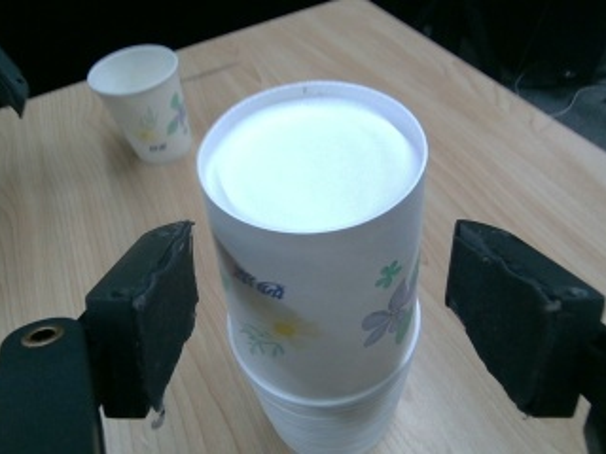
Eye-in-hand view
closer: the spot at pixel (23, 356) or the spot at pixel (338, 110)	The spot at pixel (23, 356)
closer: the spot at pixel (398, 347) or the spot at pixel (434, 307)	The spot at pixel (398, 347)
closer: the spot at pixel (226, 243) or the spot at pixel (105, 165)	The spot at pixel (226, 243)
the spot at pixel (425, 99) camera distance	39.9 cm
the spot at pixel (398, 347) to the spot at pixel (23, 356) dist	9.5 cm
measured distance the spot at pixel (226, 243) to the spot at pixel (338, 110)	4.8 cm
